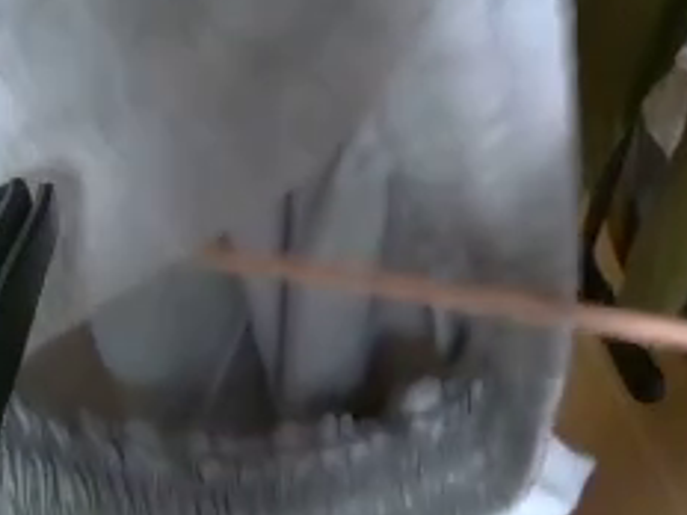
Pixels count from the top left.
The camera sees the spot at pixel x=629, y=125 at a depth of 82.2 cm.
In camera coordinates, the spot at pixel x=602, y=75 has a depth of 76.0 cm.
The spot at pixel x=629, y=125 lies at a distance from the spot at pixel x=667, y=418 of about 51.7 cm.
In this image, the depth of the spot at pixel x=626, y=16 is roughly 71.2 cm.
